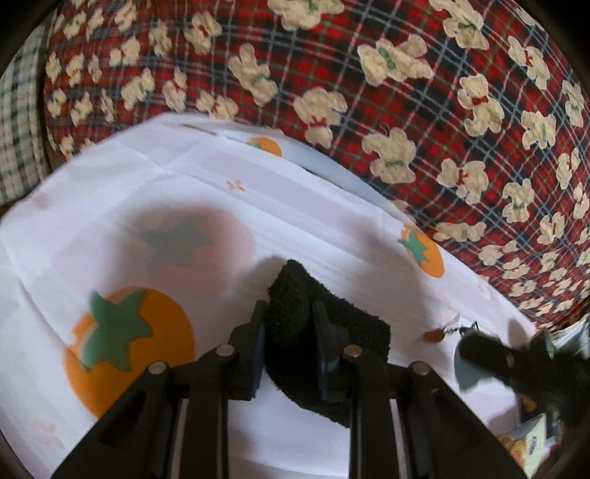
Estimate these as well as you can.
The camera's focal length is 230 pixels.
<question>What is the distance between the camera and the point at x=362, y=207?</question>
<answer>27.1 cm from the camera.</answer>
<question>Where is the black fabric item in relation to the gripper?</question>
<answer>It is between the gripper's two fingers.</answer>
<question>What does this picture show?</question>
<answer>A dark gripper holds a soft black piece of fabric above a white cloth printed with orange fruit, with red plaid fabric covered in cream teddy bears behind it.</answer>
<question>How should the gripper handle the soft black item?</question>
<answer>Keep a gentle but steady grip on it, since it is soft and could slip or snag.</answer>
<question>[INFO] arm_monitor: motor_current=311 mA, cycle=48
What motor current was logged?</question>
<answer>The logged motor current was 311 mA.</answer>
